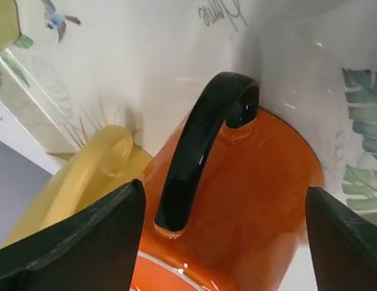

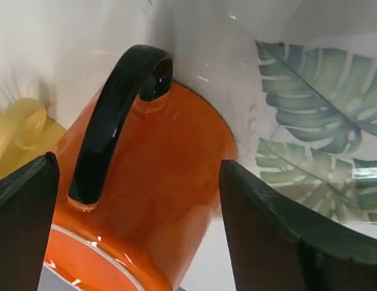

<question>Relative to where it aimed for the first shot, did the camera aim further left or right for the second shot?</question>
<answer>Right</answer>
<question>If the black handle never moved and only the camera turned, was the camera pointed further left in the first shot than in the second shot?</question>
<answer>Yes</answer>
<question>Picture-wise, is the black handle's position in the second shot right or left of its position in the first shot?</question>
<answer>Left</answer>
